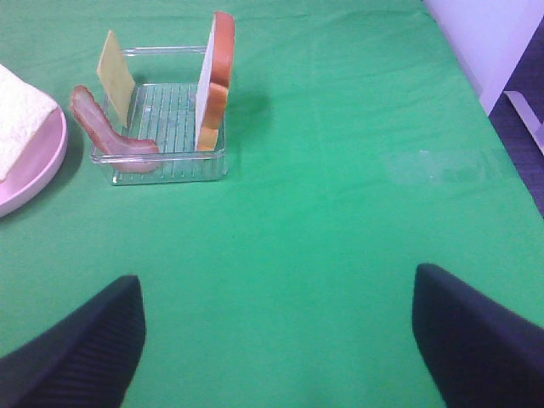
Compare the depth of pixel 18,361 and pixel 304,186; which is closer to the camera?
pixel 18,361
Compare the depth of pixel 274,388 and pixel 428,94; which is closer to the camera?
pixel 274,388
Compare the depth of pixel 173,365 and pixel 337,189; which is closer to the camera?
pixel 173,365
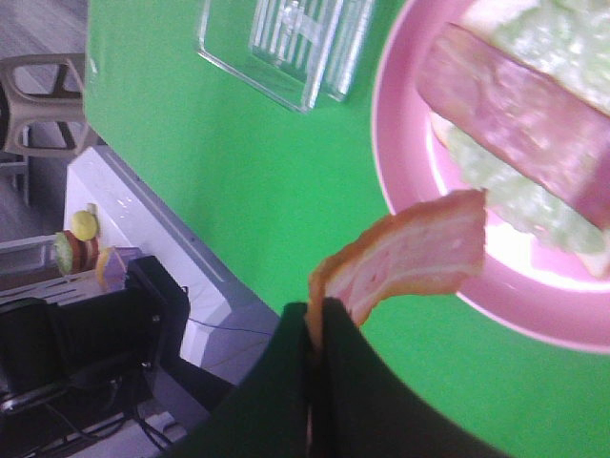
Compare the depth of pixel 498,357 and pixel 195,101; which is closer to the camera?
pixel 498,357
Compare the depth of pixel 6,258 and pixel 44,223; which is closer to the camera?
pixel 6,258
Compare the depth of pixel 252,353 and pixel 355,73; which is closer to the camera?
pixel 355,73
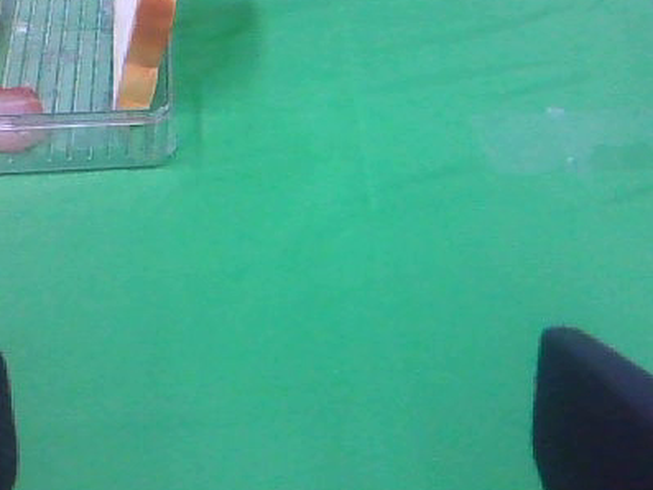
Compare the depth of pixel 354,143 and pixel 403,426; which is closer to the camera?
pixel 403,426
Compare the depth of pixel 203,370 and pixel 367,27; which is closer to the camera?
pixel 203,370
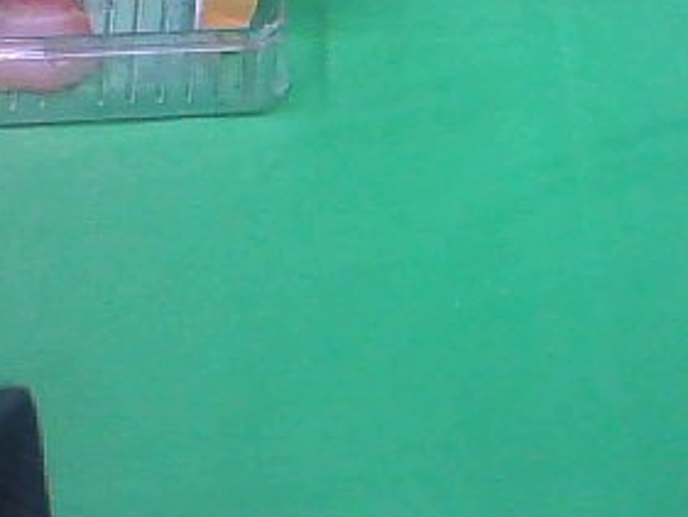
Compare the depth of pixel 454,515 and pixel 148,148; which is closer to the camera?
pixel 454,515
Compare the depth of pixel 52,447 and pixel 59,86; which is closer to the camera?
pixel 52,447
